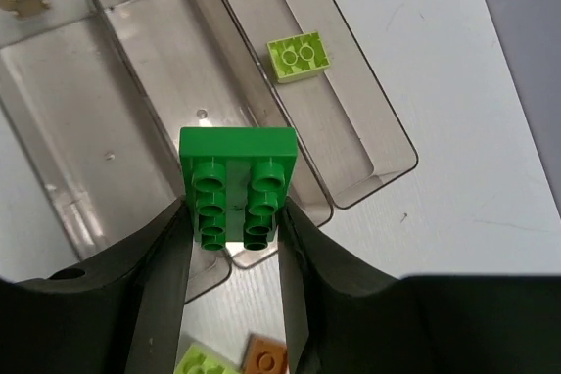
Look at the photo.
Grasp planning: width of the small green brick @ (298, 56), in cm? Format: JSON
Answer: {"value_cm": 4.6}
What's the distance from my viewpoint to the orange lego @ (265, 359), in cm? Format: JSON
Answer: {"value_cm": 28.9}
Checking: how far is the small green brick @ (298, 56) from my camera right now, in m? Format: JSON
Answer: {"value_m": 0.318}
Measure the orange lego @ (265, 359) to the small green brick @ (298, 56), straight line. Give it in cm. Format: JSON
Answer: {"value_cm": 24.1}
